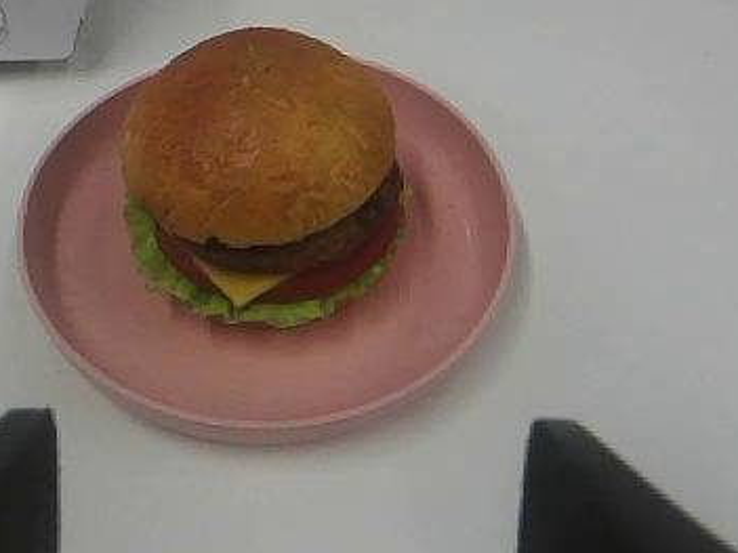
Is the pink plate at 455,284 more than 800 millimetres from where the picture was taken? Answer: No.
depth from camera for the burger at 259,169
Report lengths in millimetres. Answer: 362
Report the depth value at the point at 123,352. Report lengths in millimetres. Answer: 409
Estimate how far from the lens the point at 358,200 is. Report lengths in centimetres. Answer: 38.5
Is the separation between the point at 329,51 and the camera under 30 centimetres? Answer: No.
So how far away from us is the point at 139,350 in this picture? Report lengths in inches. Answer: 16.2
